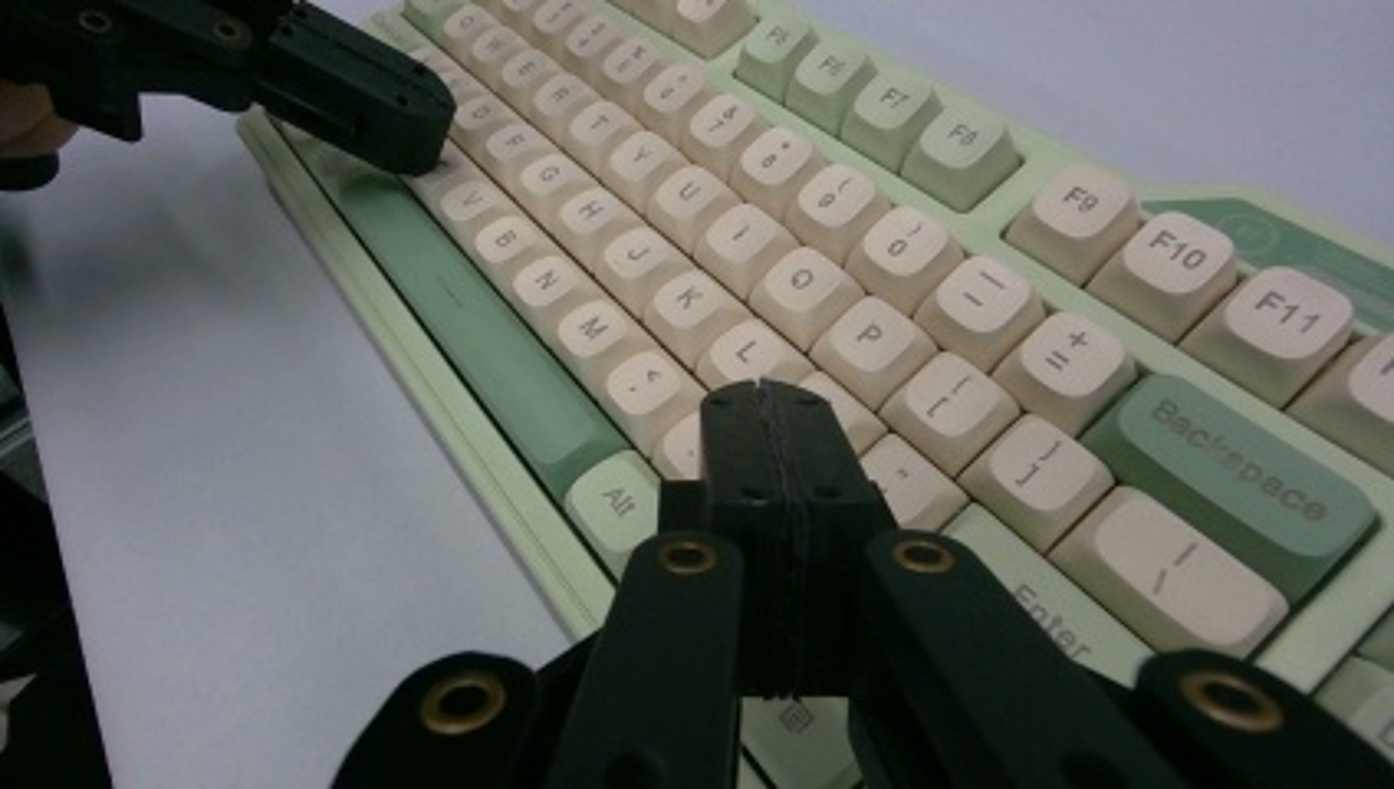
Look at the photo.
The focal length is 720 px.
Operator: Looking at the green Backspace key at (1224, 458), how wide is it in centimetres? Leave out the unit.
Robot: 1.8
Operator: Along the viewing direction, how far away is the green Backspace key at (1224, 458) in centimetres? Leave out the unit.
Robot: 10.9
